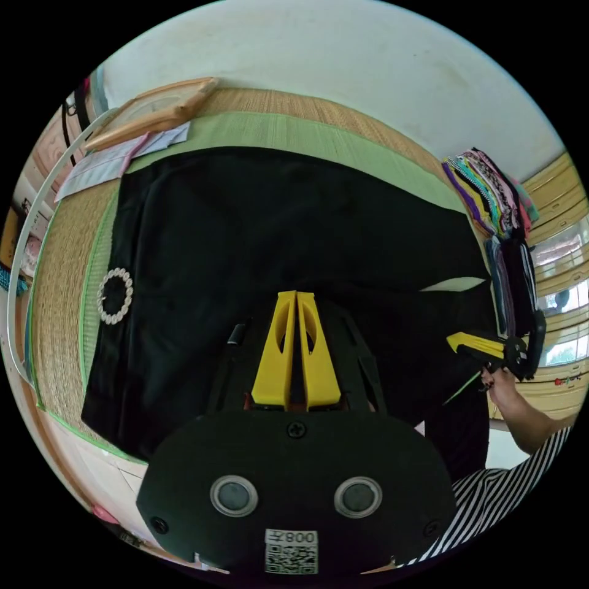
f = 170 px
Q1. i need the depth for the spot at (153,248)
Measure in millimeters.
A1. 215 mm

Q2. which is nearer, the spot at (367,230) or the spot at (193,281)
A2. The spot at (193,281)

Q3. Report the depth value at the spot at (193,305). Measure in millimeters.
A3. 222 mm

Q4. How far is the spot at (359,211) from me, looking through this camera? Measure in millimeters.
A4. 333 mm

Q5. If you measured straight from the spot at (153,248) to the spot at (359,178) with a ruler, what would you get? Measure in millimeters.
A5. 484 mm

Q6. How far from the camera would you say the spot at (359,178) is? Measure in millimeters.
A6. 365 mm

